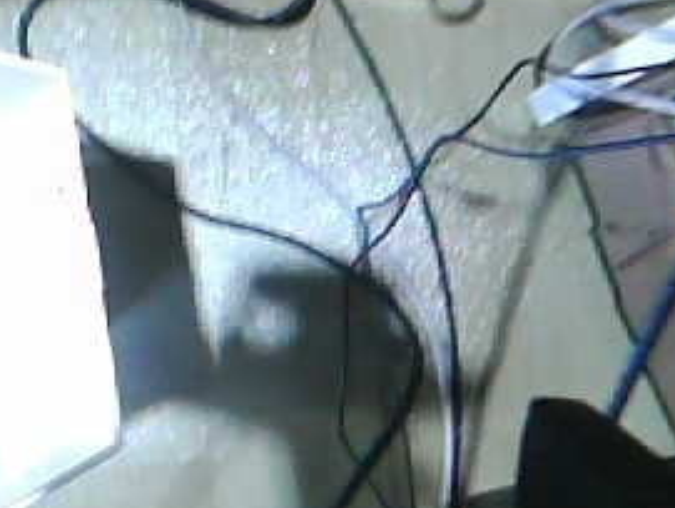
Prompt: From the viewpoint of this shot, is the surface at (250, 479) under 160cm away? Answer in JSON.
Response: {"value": true}

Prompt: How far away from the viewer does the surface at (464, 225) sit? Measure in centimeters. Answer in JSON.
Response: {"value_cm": 100.6}

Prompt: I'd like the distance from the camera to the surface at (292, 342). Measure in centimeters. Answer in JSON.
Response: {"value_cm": 96.8}

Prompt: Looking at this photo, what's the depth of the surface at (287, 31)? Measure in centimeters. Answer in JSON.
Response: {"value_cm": 97.1}

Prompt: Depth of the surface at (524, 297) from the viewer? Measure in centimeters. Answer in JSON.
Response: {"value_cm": 101.2}

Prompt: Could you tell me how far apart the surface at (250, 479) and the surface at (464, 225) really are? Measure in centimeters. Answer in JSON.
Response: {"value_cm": 26.3}

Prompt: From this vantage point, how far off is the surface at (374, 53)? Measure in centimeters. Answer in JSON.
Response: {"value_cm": 98.8}

